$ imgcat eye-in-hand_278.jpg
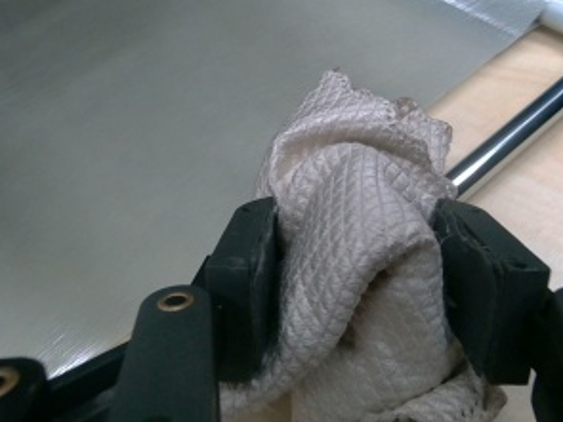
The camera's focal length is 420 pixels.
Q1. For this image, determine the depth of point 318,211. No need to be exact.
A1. Around 82 millimeters.

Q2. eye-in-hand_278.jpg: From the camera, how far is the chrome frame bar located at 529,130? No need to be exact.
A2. The depth is 123 millimeters.

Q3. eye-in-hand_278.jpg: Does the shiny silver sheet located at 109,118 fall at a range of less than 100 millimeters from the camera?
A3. no

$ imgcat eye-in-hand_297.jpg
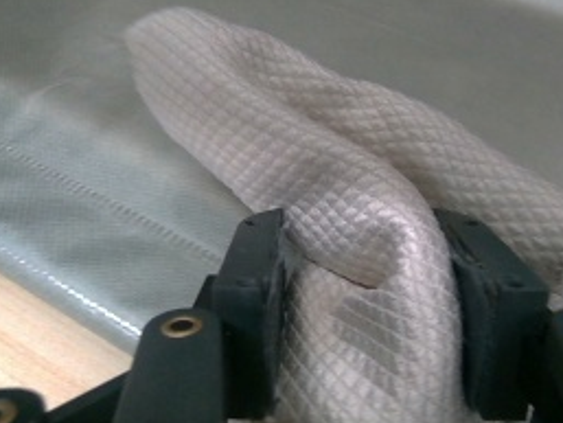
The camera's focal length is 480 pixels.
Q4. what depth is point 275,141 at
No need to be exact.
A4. The camera is 104 millimeters from point 275,141.

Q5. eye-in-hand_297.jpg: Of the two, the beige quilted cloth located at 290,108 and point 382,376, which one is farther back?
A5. I'd go with the beige quilted cloth located at 290,108.

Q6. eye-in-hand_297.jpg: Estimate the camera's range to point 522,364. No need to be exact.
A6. Around 70 millimeters.

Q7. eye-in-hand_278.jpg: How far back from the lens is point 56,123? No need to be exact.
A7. That's 178 millimeters.

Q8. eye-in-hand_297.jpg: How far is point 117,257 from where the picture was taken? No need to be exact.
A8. 130 millimeters from the camera.

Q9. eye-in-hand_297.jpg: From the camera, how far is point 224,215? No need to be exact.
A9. The depth is 122 millimeters.

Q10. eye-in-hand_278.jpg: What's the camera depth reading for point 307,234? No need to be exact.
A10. Around 81 millimeters.

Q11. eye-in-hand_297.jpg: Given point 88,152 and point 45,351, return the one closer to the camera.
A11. Point 45,351, it seems.

